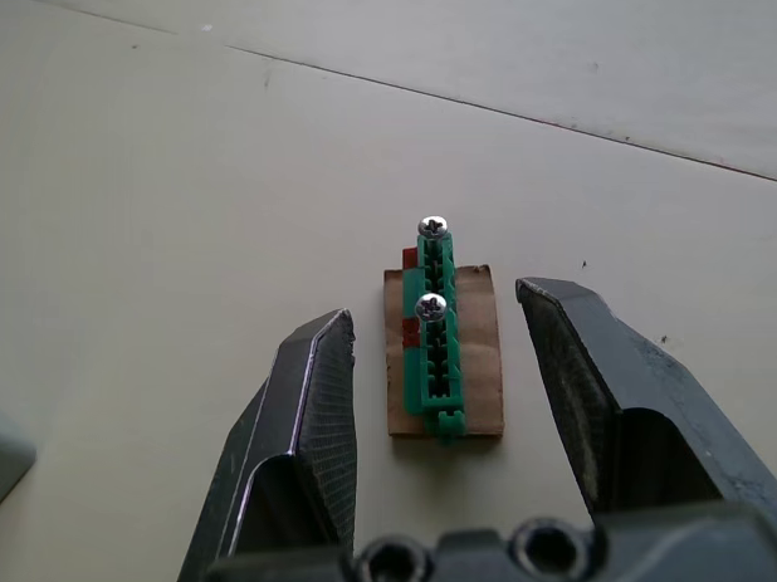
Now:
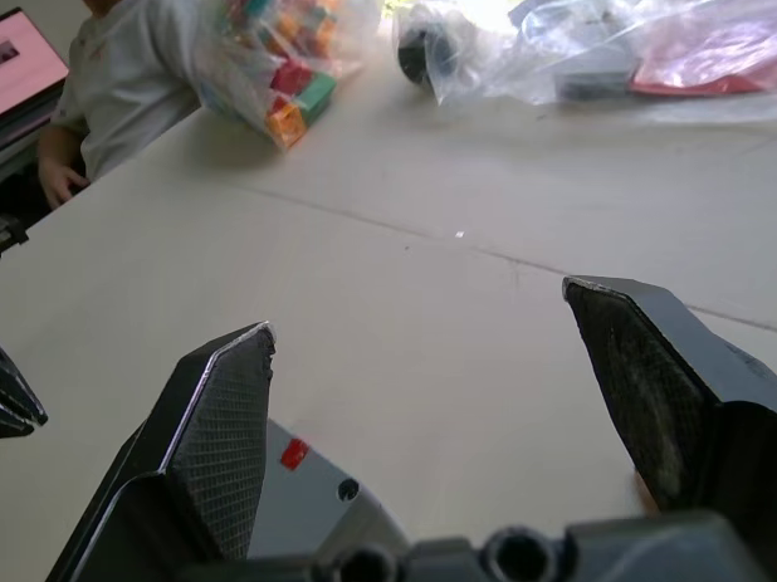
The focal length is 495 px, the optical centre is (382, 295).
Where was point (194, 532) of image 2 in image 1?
on the gripper
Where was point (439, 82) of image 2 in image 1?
out of view
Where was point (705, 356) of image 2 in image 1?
on the gripper
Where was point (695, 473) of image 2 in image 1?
on the gripper
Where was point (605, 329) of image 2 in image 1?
on the gripper
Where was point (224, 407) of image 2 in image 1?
on the gripper
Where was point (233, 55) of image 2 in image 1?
out of view
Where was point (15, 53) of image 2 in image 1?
out of view
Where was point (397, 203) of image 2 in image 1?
out of view
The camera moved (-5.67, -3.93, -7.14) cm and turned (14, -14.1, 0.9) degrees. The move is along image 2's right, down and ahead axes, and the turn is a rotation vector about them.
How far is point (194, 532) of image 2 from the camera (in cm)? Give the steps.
Same point in image 1: it moves with the camera, so can't triangulate
Estimated depth ≈ 6.2 cm
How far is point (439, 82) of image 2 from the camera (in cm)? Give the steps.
Same point in image 1: out of view, so can't triangulate
Estimated depth ≈ 43.8 cm
